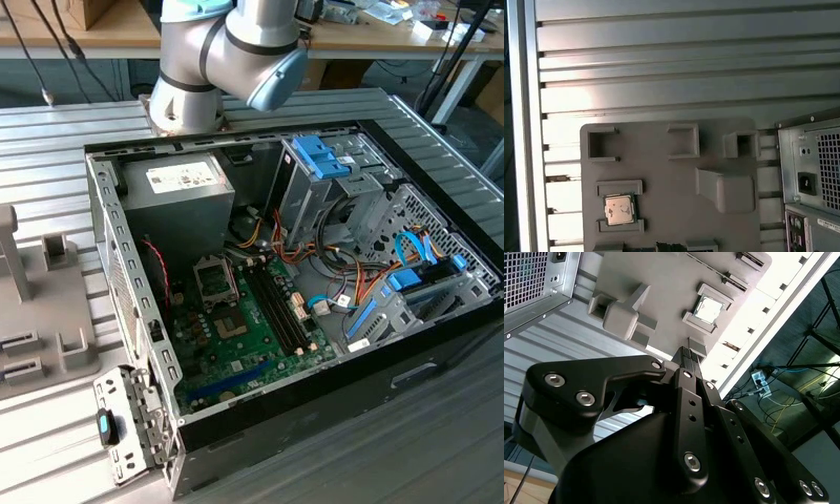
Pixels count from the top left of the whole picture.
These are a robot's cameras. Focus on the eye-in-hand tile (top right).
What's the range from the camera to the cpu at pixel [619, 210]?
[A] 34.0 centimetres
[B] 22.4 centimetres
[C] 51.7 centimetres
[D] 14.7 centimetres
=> A
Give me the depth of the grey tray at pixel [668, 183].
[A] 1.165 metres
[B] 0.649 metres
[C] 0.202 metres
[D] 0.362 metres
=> D
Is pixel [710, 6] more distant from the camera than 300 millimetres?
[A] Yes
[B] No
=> A
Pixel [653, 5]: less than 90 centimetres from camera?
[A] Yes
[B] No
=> A
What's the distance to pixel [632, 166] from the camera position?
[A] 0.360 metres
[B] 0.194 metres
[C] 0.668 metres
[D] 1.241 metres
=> A
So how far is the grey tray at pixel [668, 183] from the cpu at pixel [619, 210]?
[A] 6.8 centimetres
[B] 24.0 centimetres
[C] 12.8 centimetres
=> A
